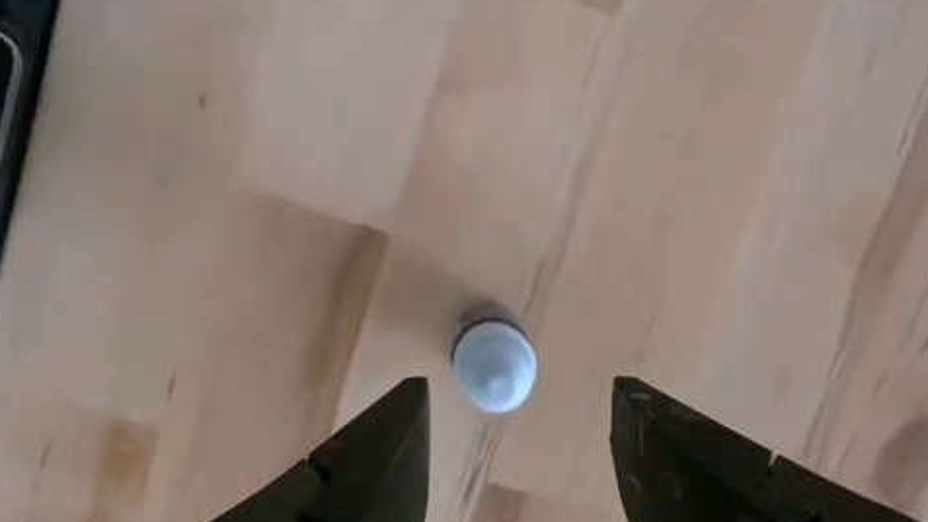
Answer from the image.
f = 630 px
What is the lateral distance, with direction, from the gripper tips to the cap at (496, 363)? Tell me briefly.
For the cap at (496, 363): 0.004 meters to the left.
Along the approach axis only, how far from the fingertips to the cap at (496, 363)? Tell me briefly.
About 0.024 meters.
